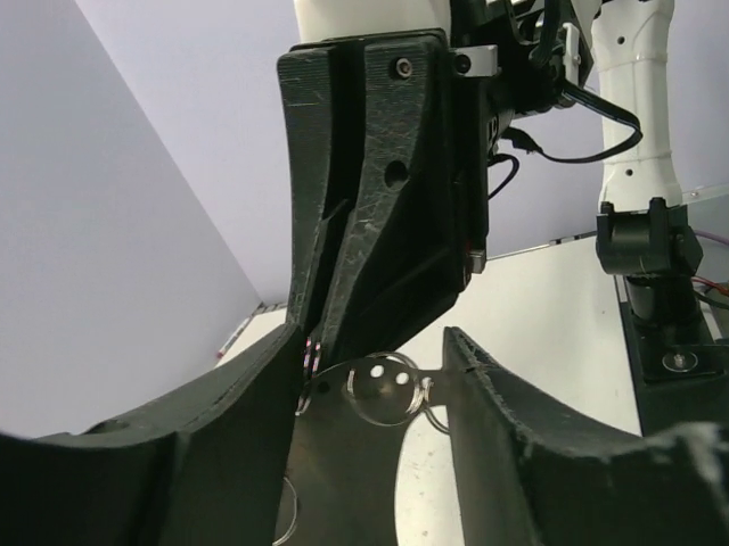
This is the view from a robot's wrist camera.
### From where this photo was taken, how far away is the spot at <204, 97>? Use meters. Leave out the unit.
0.913

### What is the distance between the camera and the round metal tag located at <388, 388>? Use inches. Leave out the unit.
5.9

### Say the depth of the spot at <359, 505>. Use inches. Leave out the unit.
5.7

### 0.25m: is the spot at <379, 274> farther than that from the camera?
no

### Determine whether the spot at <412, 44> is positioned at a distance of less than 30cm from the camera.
yes

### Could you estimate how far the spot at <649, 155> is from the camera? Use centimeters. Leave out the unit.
43.8

